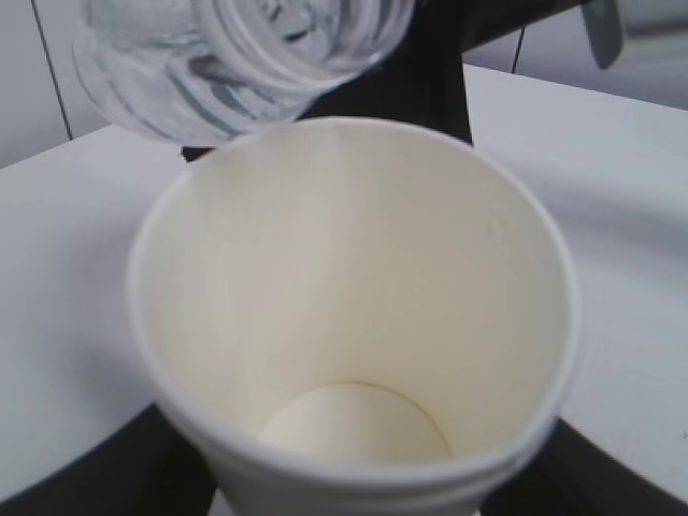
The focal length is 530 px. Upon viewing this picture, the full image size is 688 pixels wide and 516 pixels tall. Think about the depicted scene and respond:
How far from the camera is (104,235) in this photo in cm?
31.0

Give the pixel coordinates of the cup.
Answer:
(356,323)

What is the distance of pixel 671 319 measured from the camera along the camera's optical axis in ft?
0.896

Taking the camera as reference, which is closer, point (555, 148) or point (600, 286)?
point (600, 286)

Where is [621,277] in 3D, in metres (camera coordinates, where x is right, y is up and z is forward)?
(0.156, -0.021, 0.300)

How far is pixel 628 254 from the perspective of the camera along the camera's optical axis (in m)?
0.320

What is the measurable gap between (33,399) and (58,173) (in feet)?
0.661

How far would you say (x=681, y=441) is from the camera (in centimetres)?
21.3

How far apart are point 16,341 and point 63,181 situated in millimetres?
153

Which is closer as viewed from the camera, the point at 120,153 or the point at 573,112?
the point at 120,153

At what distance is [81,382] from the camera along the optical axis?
0.733ft

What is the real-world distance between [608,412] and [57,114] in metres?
0.420

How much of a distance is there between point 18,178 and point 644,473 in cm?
39.1

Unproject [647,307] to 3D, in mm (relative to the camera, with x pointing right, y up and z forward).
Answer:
(159, -35, 279)

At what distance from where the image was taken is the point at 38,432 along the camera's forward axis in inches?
8.00

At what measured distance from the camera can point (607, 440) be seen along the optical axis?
212mm

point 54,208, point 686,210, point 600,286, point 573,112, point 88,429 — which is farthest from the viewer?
point 573,112

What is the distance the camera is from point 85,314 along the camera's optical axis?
256 mm
